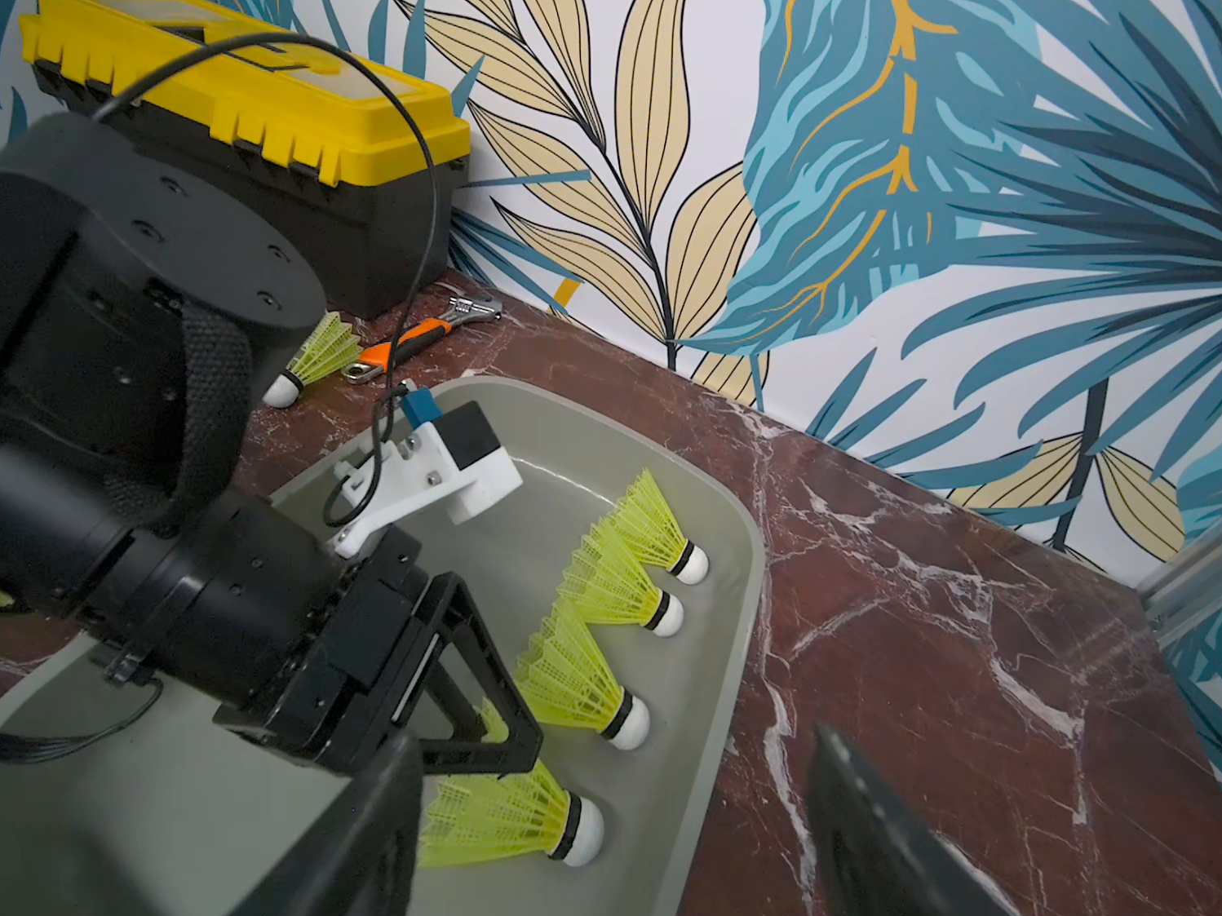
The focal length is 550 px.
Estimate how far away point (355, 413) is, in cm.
44.9
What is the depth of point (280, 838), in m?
0.244
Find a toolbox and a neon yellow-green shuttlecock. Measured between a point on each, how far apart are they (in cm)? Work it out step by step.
Toolbox: pixel (275, 121), depth: about 44.0 cm
Neon yellow-green shuttlecock: pixel (612, 594), depth: about 32.6 cm
Offset in the image plane: about 42.1 cm
Depth offset = 44.0 - 32.6 = 11.4 cm
Straight-line distance = sqrt(offset in the image plane^2 + depth offset^2) = sqrt(42.1^2 + 11.4^2) = 43.6 cm
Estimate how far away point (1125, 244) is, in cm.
44.3
